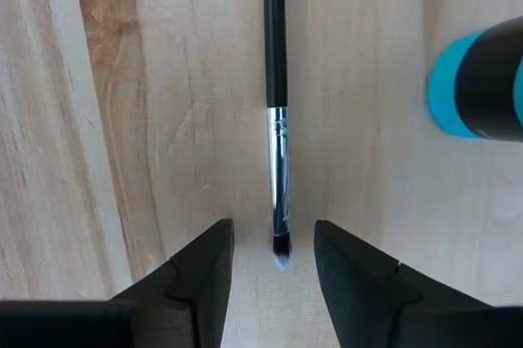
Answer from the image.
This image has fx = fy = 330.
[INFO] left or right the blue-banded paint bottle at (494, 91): right
